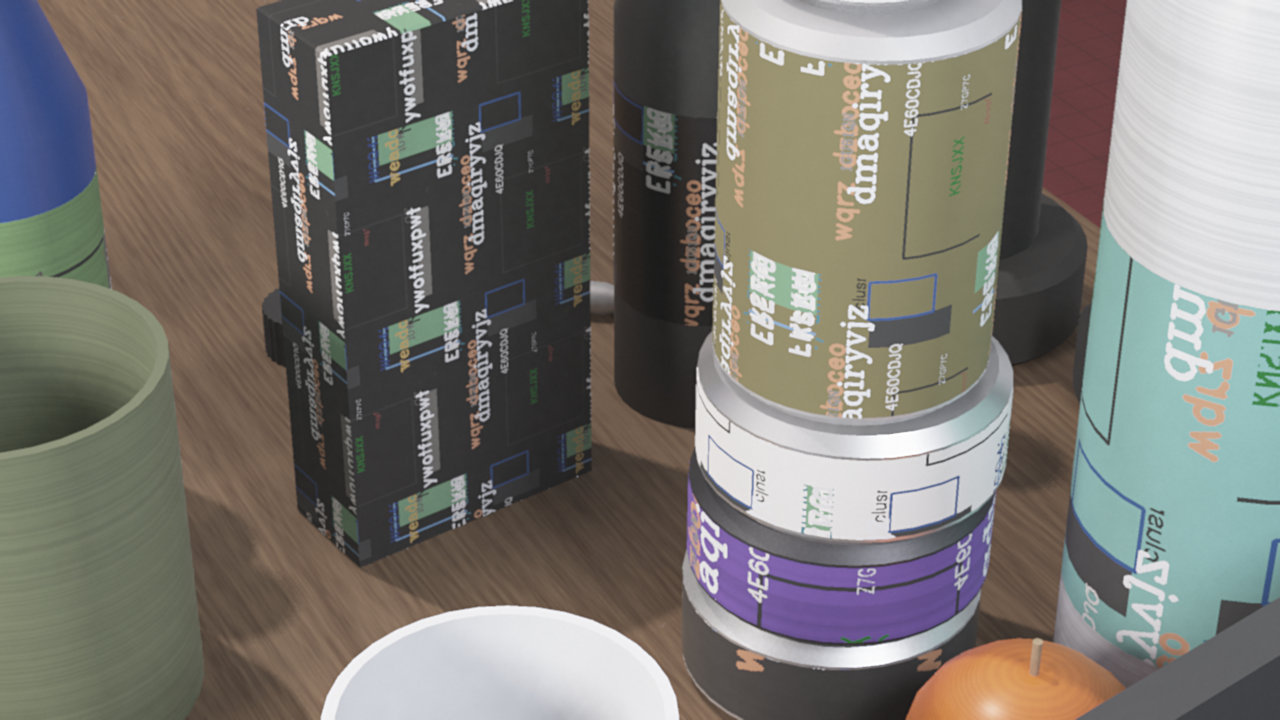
### Figure out whether the can @ [860, 203] or the box @ [430, 257] is nearer the camera.
can

### Find the depth of the spot at [1096, 490]. Give it in cm.
68.3

### Work out which of the spot at [1219, 662] and the spot at [1019, 643] is closer to the camera.
spot at [1219, 662]

### Now determine: the spot at [1184, 382] or the spot at [181, 383], which is farther from the camera?
spot at [181, 383]

### what is distance between the spot at [1184, 382] and the spot at [1219, 662]
Give it in cm.
9.9

### What's the camera depth reading for the spot at [663, 539]? Give it in cm.
80.1

